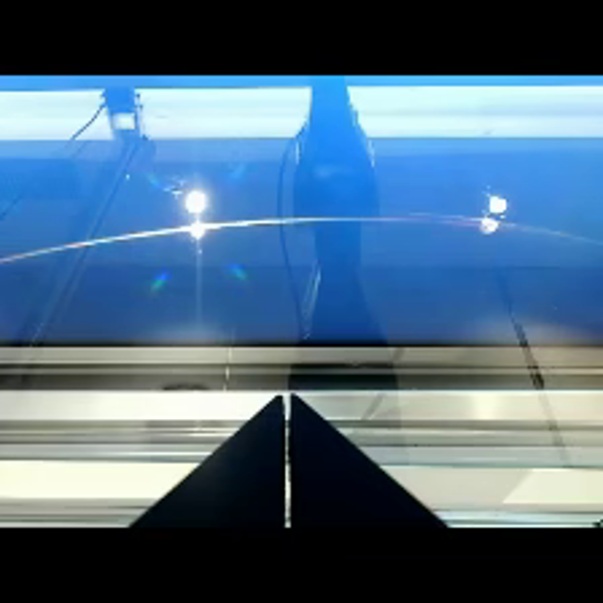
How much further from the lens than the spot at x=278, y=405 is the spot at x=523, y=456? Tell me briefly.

23.6 cm more distance.

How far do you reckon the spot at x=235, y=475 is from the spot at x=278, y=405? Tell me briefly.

Straight line: 4.4 cm.

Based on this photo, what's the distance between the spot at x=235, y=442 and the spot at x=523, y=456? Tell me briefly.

Approximately 31.8 cm.

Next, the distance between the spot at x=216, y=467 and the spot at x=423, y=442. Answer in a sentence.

They're about 29.2 cm apart.

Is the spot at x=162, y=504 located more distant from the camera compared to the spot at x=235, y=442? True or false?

False

